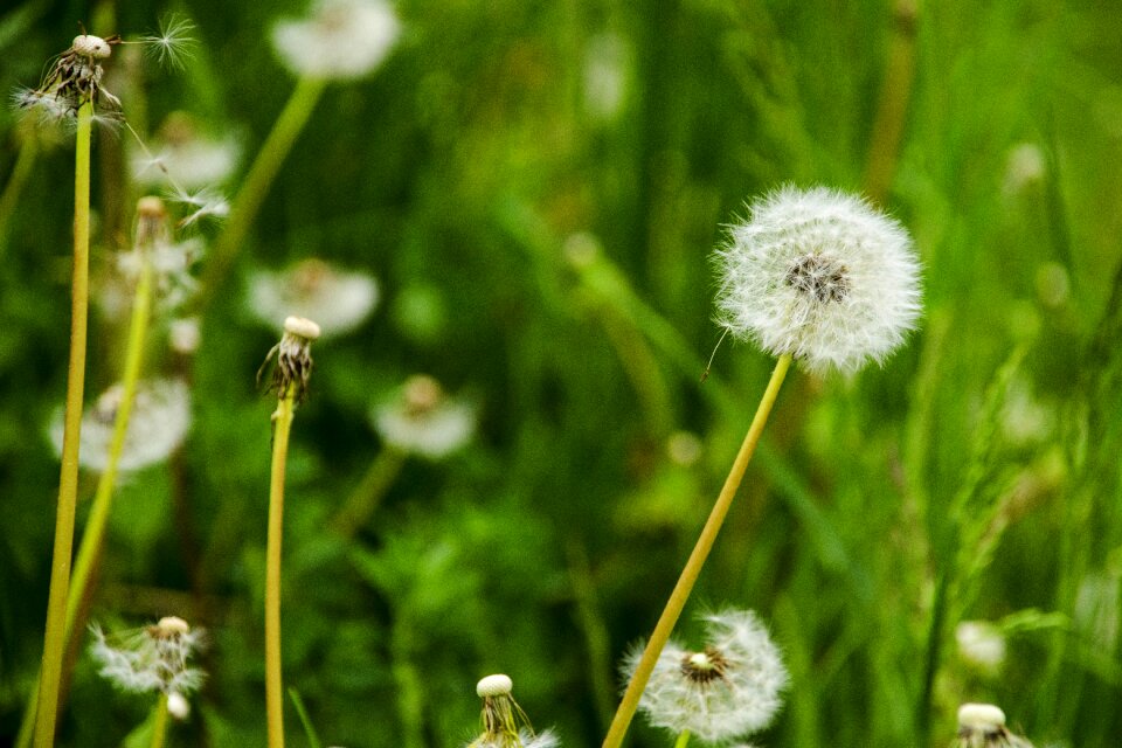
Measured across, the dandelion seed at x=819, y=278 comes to 4 cm.
